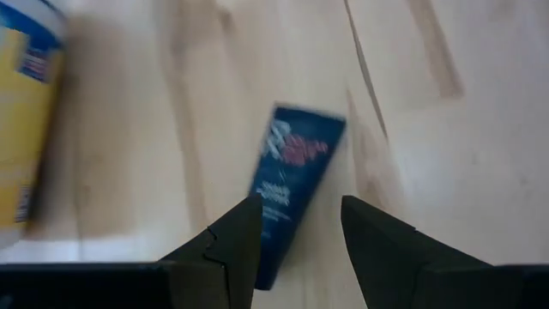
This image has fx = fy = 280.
- farther one between the tube located at (292,187) and the spot at (285,25): spot at (285,25)
- the spot at (167,176) distance from lens (inches): 7.6
- dist the tube located at (292,187) to the spot at (285,25) (inches): 4.3
- the spot at (123,65) camera range (inches): 8.7
- depth margin the spot at (16,112) over the spot at (280,172) (inches): 1.1
- which nearer the spot at (401,283) vs the spot at (519,257): spot at (401,283)
- est. distance the spot at (519,257) to the spot at (123,65) (inches): 11.0
